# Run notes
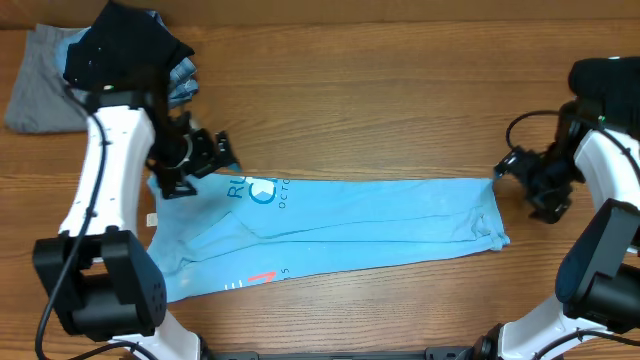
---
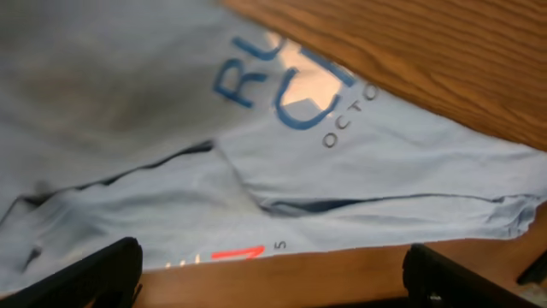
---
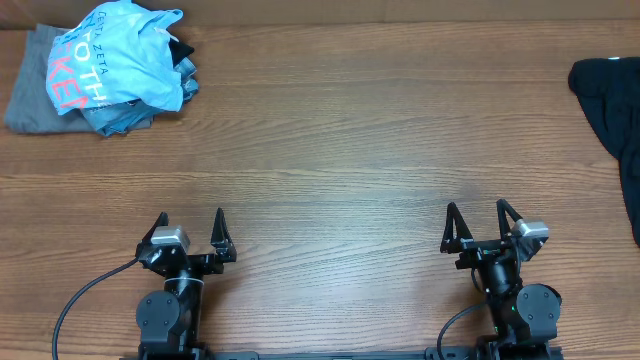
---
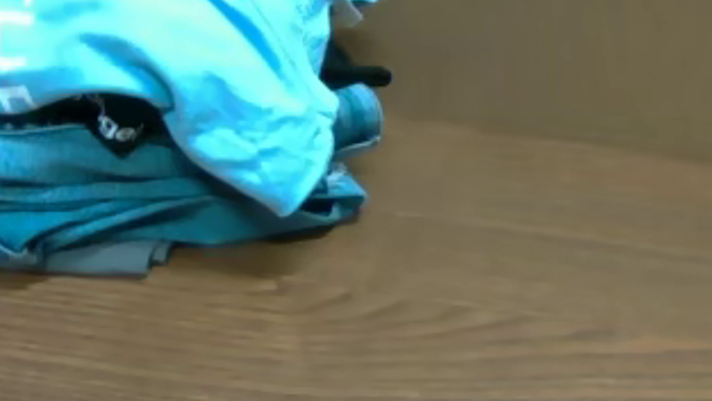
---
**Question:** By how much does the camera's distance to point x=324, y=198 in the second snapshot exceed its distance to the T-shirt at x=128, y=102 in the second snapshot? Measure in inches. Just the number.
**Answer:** 4.4

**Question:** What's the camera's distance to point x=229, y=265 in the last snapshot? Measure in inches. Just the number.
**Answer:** 16.5

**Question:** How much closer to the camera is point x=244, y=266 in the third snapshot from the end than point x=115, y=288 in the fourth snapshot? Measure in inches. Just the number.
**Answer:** 3.0

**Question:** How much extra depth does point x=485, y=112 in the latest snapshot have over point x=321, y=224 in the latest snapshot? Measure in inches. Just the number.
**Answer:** 6.2

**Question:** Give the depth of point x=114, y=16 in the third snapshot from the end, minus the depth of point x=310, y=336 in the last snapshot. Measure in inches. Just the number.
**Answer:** -8.6

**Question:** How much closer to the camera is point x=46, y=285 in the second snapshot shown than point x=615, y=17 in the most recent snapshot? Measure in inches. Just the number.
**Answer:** 19.1

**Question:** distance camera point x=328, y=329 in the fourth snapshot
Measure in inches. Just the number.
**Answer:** 14.8

